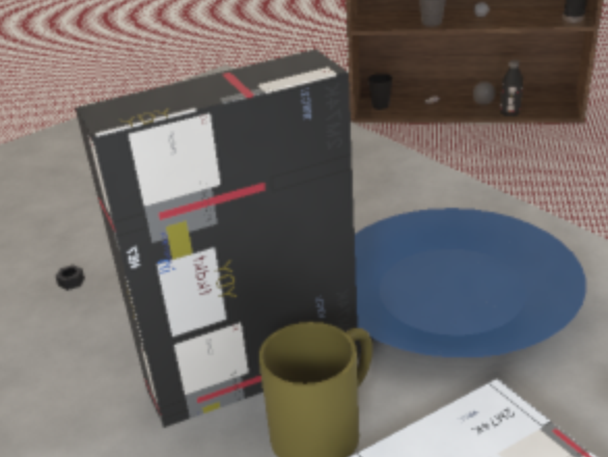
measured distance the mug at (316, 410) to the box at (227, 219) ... 158 mm
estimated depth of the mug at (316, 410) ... 602 mm
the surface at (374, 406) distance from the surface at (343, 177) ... 200 mm
